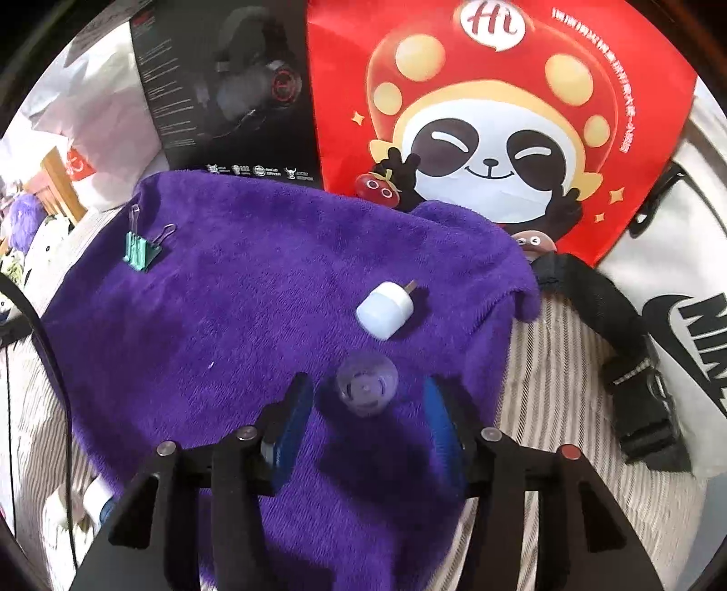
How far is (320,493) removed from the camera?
0.350ft

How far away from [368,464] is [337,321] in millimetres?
78

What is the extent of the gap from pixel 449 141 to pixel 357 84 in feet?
0.208

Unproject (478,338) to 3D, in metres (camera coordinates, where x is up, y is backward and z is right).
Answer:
(-0.014, -0.128, 0.053)

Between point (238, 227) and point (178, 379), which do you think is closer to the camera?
point (178, 379)

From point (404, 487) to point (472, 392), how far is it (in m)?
0.054

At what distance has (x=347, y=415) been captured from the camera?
0.128 meters

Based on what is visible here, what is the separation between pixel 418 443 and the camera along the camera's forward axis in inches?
4.70

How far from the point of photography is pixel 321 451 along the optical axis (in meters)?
0.118

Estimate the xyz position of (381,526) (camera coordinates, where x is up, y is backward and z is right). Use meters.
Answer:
(-0.097, -0.097, 0.006)

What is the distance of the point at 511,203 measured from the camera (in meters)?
0.151

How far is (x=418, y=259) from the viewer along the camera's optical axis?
6.15 inches

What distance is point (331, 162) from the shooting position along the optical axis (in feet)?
0.585

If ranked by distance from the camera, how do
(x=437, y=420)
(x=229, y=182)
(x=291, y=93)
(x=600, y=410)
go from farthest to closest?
(x=229, y=182), (x=291, y=93), (x=600, y=410), (x=437, y=420)

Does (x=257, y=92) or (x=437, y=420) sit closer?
(x=437, y=420)

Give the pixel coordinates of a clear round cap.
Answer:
[367, 384]

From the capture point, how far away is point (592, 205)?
128 mm

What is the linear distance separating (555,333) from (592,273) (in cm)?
5.3
